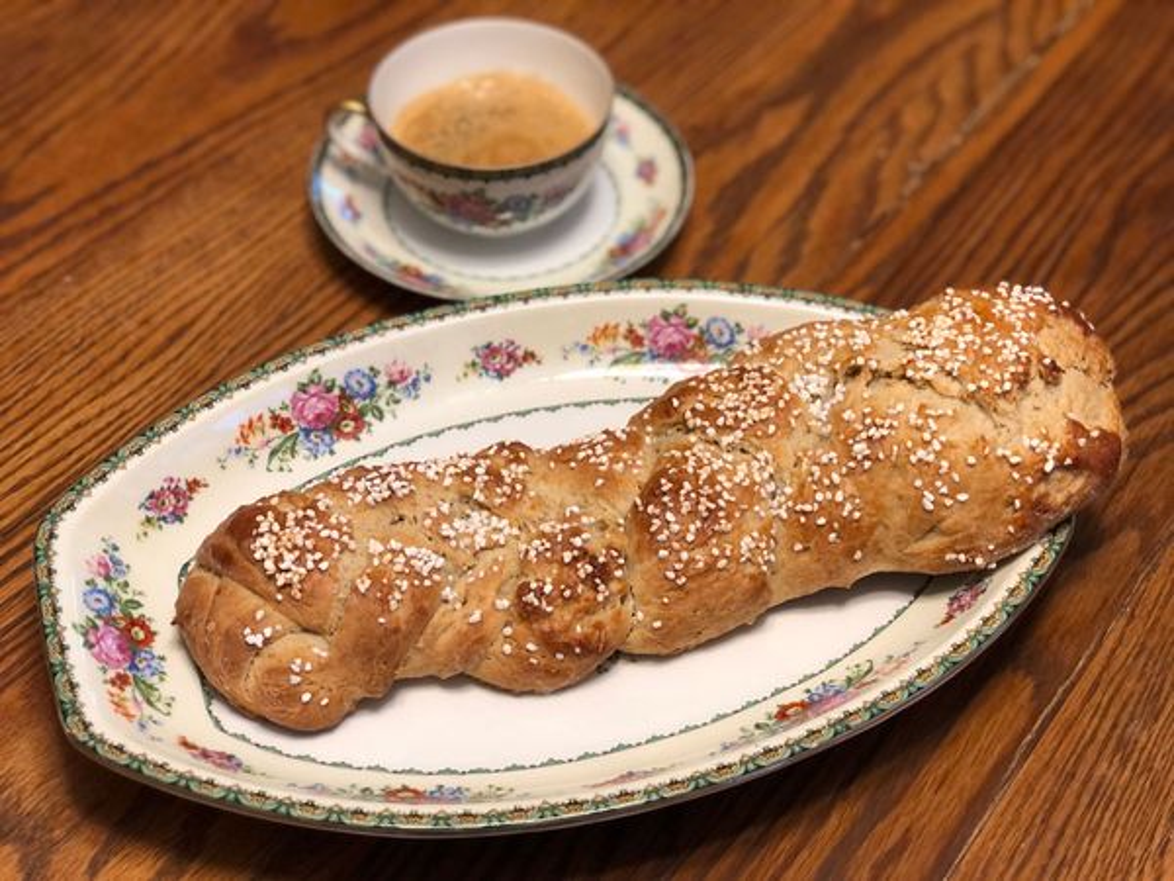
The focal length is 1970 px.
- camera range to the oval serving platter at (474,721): 623 millimeters
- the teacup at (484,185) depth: 760 millimeters
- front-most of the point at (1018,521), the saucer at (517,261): the point at (1018,521)
